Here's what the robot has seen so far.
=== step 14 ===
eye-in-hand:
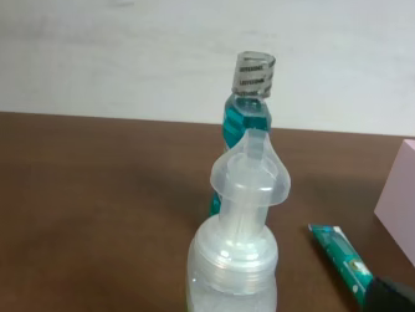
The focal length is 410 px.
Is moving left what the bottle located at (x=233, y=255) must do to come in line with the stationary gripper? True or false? true
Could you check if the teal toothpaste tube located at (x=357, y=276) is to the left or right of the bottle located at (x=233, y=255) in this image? right
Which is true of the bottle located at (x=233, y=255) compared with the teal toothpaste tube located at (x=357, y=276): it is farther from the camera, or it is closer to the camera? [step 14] closer
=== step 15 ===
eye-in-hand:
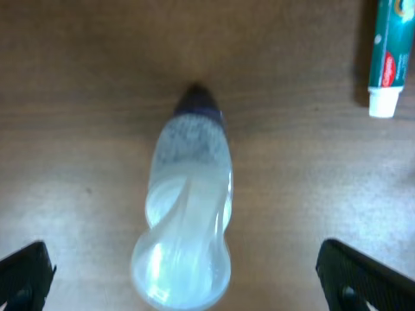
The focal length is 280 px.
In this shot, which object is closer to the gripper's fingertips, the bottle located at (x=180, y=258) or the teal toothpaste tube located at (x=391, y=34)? the bottle
